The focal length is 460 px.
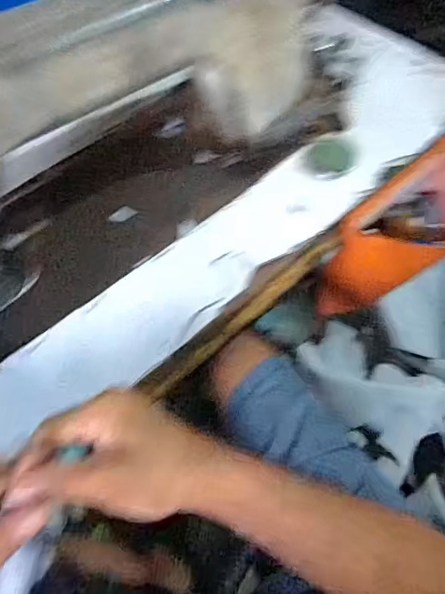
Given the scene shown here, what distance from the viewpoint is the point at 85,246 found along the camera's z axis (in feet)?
1.621

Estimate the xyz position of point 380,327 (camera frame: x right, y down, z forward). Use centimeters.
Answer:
(36.9, 6.3, 107.0)

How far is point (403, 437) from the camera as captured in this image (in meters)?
0.940

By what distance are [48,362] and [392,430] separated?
74.0cm

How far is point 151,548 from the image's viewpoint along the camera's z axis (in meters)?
0.668

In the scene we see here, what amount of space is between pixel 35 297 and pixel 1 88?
217mm

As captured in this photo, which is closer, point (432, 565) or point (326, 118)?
point (432, 565)

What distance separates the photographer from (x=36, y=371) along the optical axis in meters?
0.429

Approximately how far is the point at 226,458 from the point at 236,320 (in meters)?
0.139

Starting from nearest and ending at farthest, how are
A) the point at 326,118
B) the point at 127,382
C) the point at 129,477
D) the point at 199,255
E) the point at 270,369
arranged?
the point at 129,477 → the point at 127,382 → the point at 199,255 → the point at 326,118 → the point at 270,369

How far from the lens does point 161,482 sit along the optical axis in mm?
330

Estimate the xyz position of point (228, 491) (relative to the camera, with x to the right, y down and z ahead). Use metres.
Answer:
(0.006, 0.128, 0.346)

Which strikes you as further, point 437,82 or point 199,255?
point 437,82

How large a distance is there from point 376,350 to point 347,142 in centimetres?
66.3

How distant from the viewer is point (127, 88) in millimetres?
377

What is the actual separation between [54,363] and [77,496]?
137mm

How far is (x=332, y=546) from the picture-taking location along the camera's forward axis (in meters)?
0.354

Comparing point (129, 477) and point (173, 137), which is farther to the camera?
point (173, 137)

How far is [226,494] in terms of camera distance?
1.135 ft

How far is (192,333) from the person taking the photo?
42.9 cm

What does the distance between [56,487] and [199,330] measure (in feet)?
0.526

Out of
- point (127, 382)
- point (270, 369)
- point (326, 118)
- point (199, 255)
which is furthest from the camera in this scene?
point (270, 369)

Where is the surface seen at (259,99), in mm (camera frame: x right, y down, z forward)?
(39, -212, 460)
